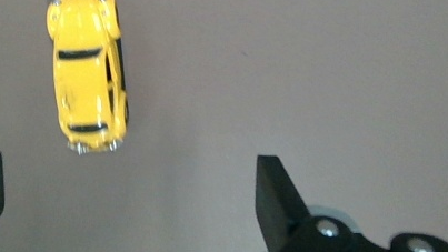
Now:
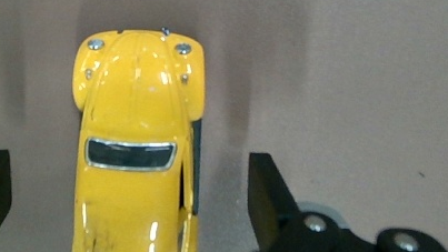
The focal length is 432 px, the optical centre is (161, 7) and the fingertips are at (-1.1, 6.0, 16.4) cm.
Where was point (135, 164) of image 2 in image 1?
[82, 58]
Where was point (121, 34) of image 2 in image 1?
out of view
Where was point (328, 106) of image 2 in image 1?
[188, 21]
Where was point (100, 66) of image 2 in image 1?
[60, 13]
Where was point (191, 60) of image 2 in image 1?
[108, 4]
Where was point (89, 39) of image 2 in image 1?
[53, 0]
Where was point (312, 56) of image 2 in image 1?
out of view
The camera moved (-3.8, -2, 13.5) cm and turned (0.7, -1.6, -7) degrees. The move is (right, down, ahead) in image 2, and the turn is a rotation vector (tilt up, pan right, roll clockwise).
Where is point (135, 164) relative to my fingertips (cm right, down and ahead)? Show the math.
Match in image 1: (82, 58)
Lens distortion: small
Without the rotation = (82, 58) rotated by (-0.7, 1.6, 7) degrees = (88, 54)
Shift in y = 54 − 164 = -110 px
Pixels from centre = 54 − 7 = 47 px
Depth = (focal length × move down − pixels from centre × move ahead) / shift = (432 × (-2) − 47 × 13.5) / (-110) = (-864 − 634.5) / (-110) = -1498.5 / (-110) = 13.6 cm
Right of the camera = (x − centre x) × depth / focal length = (135 − 161) × 13.6 / 432 = -0.8 cm
Down from the camera = (y − centre y) × depth / focal length = (164 − 7) × 13.6 / 432 = 4.9 cm
Offset = (right, down, depth) − fingertips = (-0.8, 4.9, 13.6) − (-1.1, 6.0, 16.4) = (0.3, -1.1, -2.8) cm
Is that point where the fingertips would close? maybe
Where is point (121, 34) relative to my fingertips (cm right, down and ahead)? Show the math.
Match in image 1: out of view, so can't triangulate
Depth by eye ≈ 15.5 cm
Right of the camera = (x − centre x) × depth / focal length = (121 − 161) × 15.5 / 432 = -1.4 cm
Down from the camera = (y − centre y) × depth / focal length = (34 − 7) × 15.5 / 432 = 1.0 cm
Offset = (right, down, depth) − fingertips = (-1.4, 1.0, 15.5) − (-1.1, 6.0, 16.4) = (-0.3, -5.0, -0.9) cm
Is that point where the fingertips would close? no
